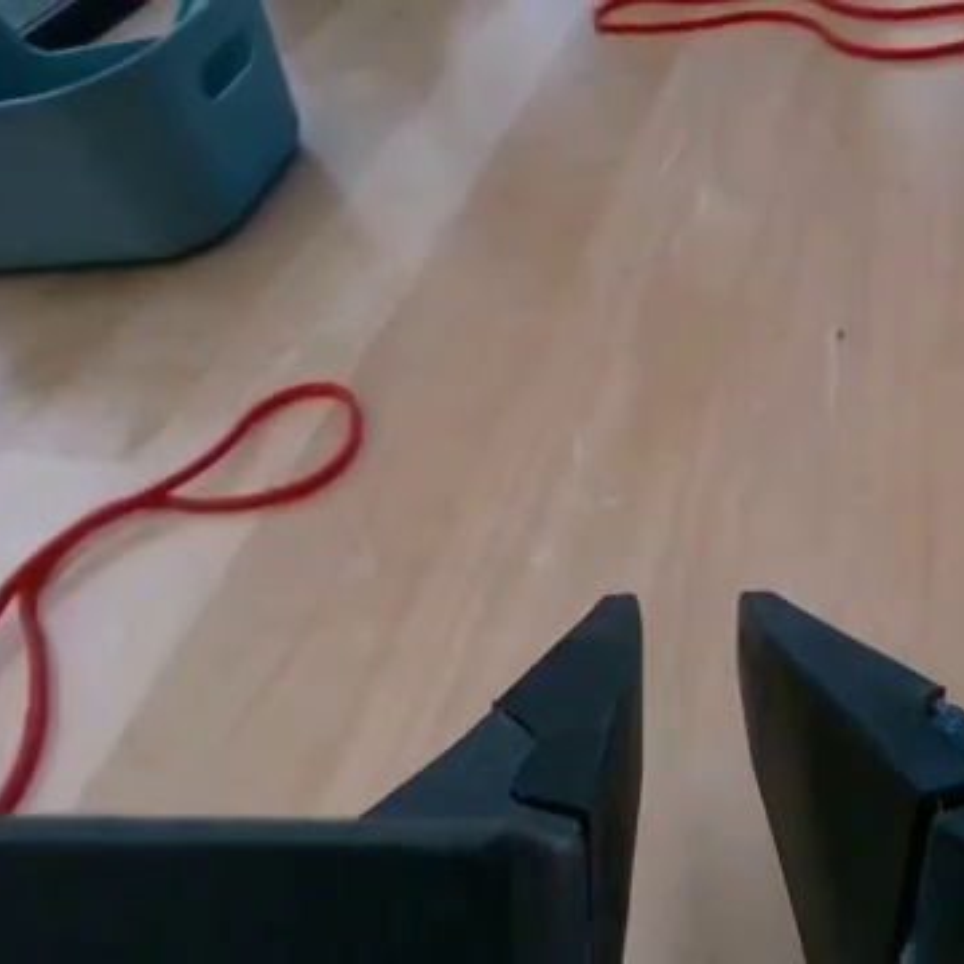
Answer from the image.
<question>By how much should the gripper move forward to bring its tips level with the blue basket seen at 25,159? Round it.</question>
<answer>About 17 centimetres.</answer>
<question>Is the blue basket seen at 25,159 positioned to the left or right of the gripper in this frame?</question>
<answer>Left.</answer>
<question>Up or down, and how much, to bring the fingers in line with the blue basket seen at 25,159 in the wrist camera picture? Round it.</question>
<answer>Up by 6 centimetres.</answer>
